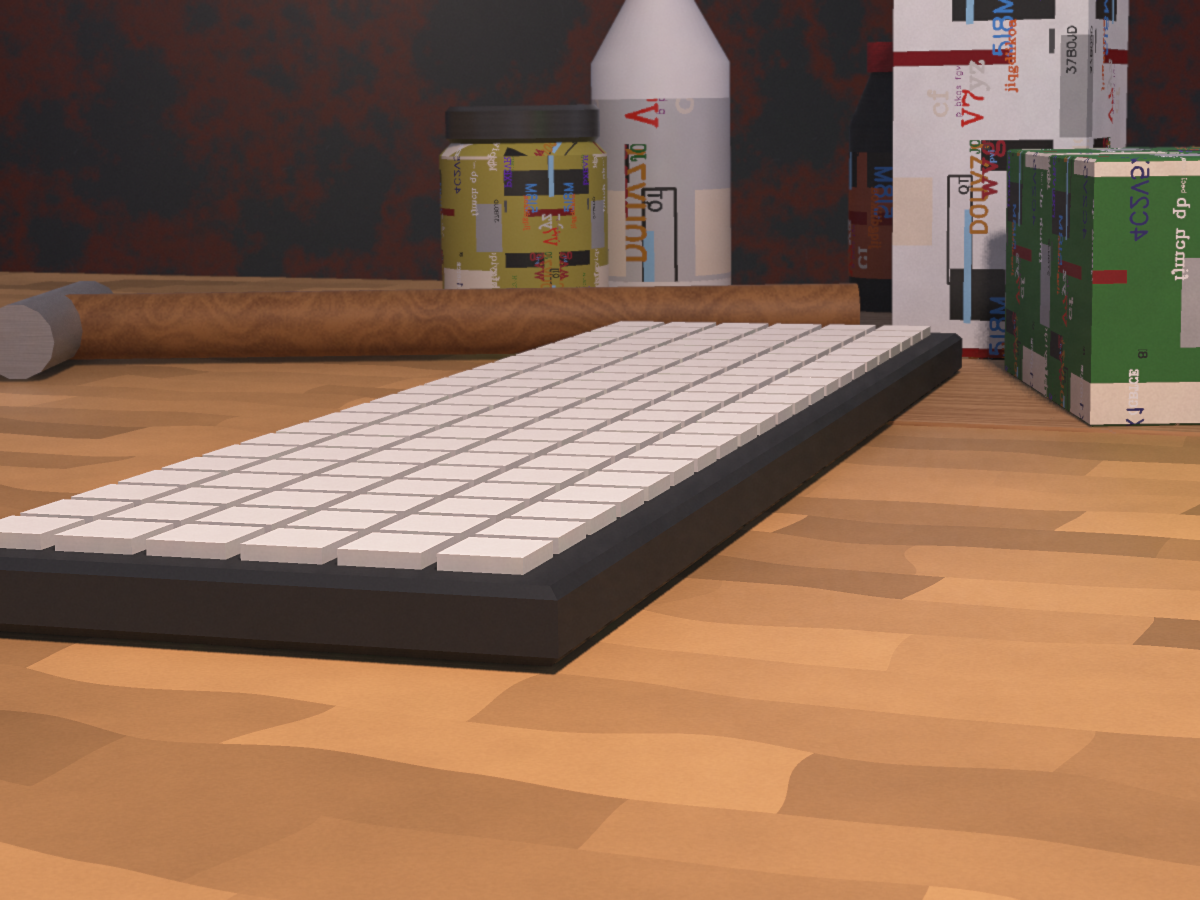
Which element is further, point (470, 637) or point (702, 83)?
point (702, 83)

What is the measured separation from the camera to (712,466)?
1.679 ft

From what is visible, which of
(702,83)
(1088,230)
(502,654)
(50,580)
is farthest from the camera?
(702,83)

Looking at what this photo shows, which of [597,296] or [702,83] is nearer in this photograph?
[597,296]

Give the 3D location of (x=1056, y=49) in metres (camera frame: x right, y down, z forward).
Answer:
(0.160, -0.141, 0.807)

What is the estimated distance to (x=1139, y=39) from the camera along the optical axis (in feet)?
11.075

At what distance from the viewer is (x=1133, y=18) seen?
3370 millimetres

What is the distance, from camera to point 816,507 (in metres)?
0.545

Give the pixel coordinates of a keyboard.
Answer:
(472, 497)

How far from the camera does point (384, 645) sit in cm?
39.7

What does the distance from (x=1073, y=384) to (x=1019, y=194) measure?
104 millimetres

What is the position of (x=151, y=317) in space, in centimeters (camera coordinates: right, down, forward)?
(-16.8, -5.0, 85.8)

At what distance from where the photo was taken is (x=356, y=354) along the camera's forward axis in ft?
2.843

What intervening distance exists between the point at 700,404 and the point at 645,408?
0.016 metres

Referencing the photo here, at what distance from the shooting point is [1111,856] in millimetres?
292

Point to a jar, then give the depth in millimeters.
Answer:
(523, 198), 923 millimeters

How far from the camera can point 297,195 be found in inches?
128.99

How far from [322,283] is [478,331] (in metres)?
0.413

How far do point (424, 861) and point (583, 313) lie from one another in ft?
1.873
